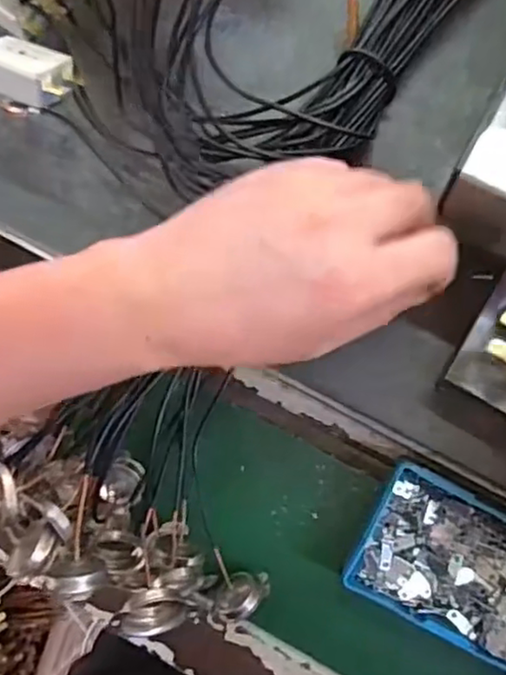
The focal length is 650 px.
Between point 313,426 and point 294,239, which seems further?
point 313,426

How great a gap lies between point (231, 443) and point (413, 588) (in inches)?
4.82

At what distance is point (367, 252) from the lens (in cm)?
24.7

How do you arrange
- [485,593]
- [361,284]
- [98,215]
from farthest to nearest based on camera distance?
[98,215] → [485,593] → [361,284]

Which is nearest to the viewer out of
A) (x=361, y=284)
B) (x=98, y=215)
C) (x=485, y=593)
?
(x=361, y=284)

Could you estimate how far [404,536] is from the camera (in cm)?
33.6

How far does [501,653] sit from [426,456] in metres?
0.103

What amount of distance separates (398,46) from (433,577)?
0.270 m

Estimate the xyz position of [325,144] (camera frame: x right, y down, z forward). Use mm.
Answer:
(36, -96, 324)

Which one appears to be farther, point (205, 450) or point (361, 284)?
point (205, 450)

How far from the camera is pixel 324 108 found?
0.319 m

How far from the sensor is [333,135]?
32.3cm

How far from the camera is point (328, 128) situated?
320 millimetres

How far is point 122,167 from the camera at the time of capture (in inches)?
13.96

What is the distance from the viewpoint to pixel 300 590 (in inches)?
13.90

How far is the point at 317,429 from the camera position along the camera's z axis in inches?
14.13

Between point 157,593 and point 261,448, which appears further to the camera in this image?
point 261,448

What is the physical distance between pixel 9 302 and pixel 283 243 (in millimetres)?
105

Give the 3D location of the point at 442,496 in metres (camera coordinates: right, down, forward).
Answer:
(0.098, 0.082, 0.332)

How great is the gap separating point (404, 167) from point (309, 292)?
0.453 ft

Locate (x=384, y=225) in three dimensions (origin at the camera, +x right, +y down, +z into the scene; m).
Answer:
(0.052, -0.044, 0.253)

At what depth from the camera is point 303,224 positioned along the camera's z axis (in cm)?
25.0

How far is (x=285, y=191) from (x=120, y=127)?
5.58 inches
